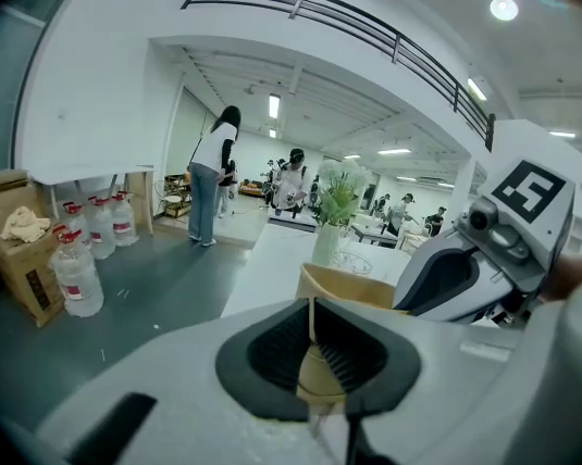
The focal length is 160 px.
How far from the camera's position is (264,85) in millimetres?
2466

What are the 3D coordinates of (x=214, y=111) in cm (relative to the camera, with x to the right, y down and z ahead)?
(-224.8, -339.4, 378.9)

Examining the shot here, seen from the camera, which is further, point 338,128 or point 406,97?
point 338,128

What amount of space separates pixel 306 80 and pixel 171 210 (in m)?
3.462

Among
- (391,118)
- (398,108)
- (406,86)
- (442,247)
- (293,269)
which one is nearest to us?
(442,247)

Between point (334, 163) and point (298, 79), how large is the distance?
108.32 inches

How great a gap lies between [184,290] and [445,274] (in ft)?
5.387

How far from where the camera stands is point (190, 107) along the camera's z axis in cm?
282.4

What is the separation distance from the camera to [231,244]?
2346mm

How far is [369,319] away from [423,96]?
10.230 feet

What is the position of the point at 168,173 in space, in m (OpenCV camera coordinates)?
(-2.605, -1.190, 2.920)

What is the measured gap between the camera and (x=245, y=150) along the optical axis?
4752mm

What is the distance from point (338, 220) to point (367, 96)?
296.4 centimetres

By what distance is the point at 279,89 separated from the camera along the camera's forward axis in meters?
2.535

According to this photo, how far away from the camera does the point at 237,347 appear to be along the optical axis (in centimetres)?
5.6

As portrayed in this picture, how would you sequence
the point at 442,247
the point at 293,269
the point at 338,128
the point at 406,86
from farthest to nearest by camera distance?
the point at 338,128, the point at 406,86, the point at 293,269, the point at 442,247

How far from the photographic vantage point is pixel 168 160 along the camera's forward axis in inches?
109.85

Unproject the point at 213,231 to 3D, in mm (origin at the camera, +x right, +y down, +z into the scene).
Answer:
(-1311, 2, 2681)

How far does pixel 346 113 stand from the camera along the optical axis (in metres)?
2.815

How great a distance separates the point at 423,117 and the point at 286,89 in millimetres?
2482

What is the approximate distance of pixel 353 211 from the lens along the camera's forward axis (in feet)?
1.253

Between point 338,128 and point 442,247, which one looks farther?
point 338,128

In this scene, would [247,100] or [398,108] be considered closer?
[398,108]
